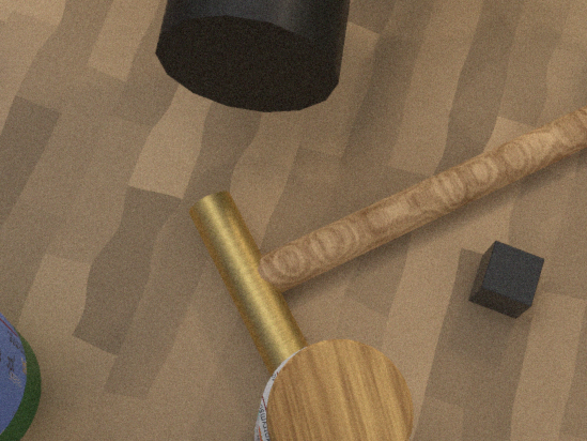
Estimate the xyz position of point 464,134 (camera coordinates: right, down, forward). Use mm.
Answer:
(111, -56, 580)

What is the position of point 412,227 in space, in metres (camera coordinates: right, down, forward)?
(0.071, 0.004, 0.537)

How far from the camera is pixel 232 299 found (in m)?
0.518

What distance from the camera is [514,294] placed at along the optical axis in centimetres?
51.3

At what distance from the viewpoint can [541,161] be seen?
21.83 inches

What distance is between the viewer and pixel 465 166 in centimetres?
54.6

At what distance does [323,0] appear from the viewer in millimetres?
436

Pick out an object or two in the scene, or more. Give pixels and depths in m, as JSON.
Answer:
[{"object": "hammer", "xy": [385, 218], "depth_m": 0.529}, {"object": "jar", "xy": [337, 416], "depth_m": 0.408}, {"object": "block", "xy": [506, 279], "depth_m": 0.515}]

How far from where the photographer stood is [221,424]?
507 millimetres

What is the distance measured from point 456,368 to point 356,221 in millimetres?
105

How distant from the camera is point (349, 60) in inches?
23.33

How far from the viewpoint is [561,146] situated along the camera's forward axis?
55.6 centimetres
